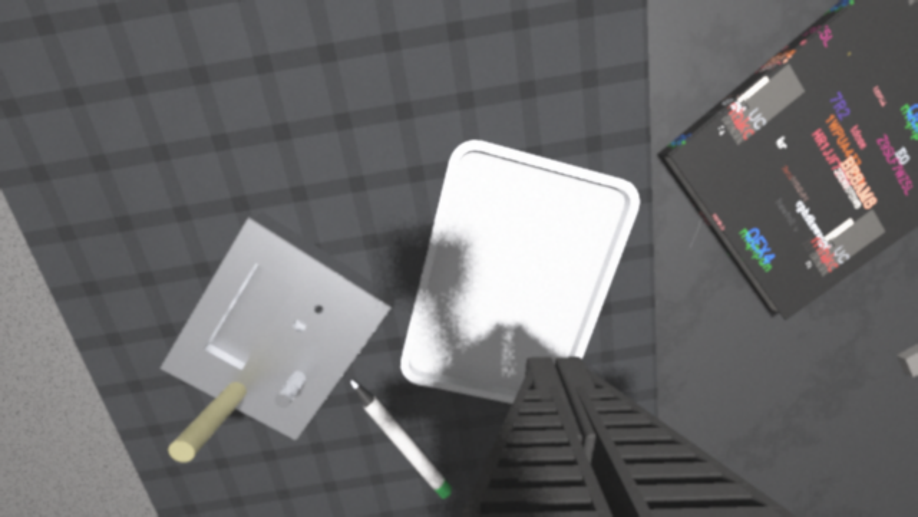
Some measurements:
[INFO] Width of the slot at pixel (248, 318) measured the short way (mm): 22 millimeters
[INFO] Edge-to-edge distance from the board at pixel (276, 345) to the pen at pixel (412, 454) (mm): 7 millimeters
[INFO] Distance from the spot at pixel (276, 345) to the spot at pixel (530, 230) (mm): 148 millimeters
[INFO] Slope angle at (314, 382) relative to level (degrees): 0°
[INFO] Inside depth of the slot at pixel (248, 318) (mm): 5 millimeters
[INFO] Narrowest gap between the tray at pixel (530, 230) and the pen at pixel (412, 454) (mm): 27 millimeters
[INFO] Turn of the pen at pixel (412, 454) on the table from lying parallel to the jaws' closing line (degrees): 57°
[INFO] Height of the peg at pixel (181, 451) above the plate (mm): 44 millimeters
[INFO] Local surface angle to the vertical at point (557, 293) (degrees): 90°
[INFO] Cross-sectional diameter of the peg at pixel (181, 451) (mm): 11 millimeters
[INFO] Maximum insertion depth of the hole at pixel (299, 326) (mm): 8 millimeters
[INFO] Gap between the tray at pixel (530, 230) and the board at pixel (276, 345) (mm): 12 millimeters
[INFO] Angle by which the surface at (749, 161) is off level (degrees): 0°
